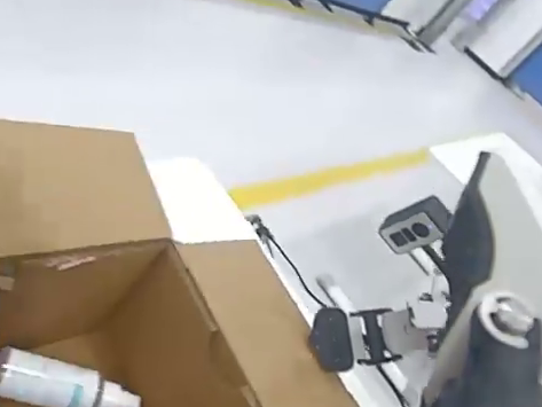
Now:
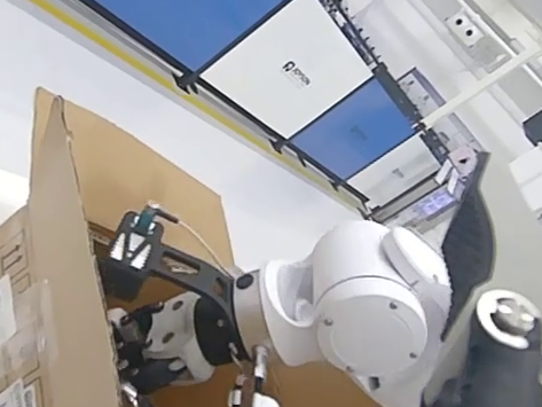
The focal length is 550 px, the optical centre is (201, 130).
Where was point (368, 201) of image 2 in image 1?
[409, 25]
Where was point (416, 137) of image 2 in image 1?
out of view
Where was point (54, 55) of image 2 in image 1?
out of view
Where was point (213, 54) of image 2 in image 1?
out of view
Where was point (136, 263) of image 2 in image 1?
out of view
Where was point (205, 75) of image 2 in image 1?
out of view
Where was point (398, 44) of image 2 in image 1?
out of view
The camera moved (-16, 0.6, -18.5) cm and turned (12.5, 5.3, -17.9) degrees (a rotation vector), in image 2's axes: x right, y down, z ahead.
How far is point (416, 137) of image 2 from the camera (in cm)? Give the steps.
Same point in image 1: out of view, so can't triangulate
Estimated depth ≈ 529.6 cm
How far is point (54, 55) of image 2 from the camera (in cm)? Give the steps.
Same point in image 1: out of view, so can't triangulate
Estimated depth ≈ 246.8 cm
